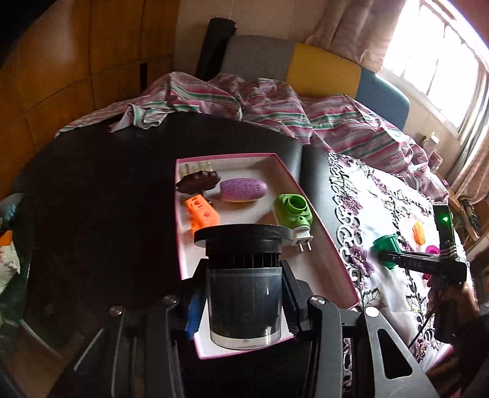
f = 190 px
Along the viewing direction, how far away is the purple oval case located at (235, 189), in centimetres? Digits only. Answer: 27.9
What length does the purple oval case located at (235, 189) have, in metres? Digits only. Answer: 0.072
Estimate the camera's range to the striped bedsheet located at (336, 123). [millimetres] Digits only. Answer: 646
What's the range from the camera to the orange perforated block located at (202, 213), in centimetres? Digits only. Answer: 20.0
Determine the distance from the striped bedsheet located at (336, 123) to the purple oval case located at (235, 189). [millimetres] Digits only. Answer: 644
